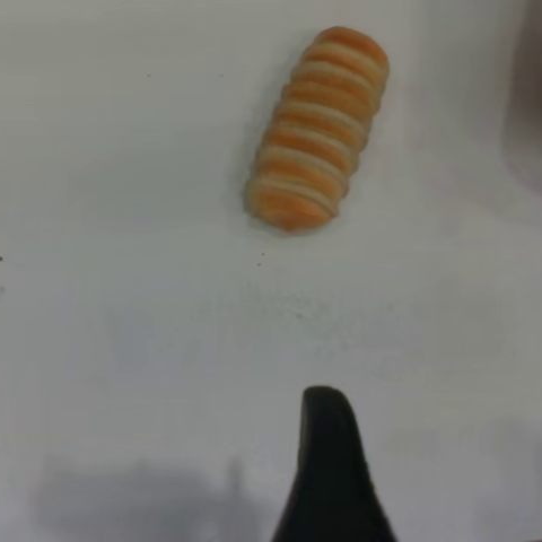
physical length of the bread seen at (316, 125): 148 millimetres
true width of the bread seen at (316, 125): 66 millimetres
